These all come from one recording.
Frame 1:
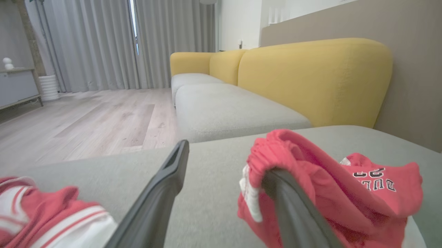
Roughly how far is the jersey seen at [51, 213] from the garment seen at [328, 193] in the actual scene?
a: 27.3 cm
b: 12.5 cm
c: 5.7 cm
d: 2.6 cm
a
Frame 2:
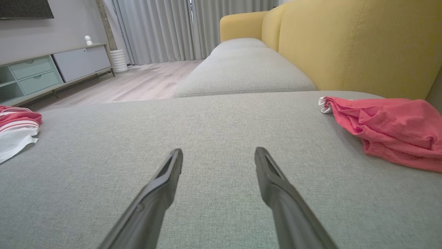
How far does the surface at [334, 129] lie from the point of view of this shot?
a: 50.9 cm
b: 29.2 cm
b
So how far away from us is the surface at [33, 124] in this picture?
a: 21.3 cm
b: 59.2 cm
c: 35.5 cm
c
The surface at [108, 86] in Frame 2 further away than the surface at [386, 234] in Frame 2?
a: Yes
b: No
a
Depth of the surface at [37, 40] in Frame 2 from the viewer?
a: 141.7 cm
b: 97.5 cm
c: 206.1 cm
c
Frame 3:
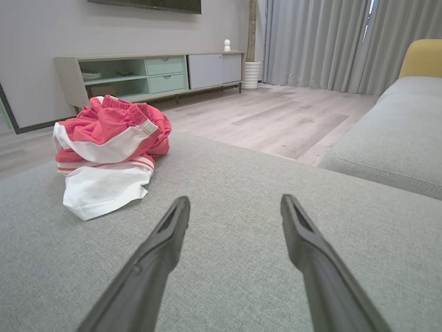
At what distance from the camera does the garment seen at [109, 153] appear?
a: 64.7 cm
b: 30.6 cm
b
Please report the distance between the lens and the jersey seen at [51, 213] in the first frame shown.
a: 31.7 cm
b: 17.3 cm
b
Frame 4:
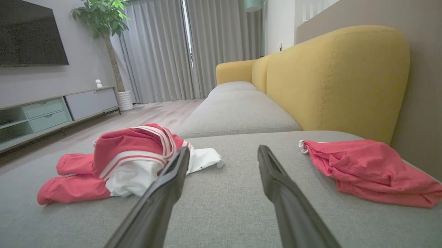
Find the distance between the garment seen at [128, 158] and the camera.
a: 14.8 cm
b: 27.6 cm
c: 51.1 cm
b
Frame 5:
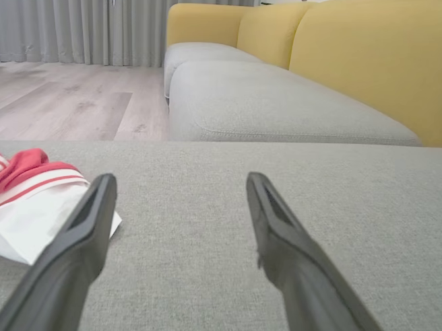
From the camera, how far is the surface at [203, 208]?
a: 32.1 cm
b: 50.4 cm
a
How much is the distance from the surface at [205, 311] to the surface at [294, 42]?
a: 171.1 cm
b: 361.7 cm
a
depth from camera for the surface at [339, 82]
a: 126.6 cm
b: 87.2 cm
a
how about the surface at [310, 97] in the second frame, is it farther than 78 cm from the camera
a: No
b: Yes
a
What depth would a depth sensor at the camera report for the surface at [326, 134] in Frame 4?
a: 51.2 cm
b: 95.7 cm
a
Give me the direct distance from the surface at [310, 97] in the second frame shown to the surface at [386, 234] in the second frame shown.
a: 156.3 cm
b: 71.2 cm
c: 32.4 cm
c
